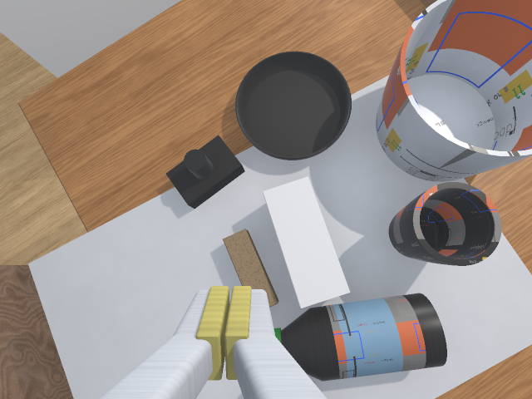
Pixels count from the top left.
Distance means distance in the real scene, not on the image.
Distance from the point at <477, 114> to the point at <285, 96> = 189 mm
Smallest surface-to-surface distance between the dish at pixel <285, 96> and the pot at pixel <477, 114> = 26 mm
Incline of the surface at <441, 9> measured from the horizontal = 88°
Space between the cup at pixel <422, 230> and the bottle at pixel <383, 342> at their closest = 26 mm
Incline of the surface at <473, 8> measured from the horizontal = 87°
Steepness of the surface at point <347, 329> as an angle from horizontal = 26°
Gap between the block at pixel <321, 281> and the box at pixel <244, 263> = 17 mm
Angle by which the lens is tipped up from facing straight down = 12°
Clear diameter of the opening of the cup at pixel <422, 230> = 50 mm
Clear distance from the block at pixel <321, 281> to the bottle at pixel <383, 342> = 5 mm
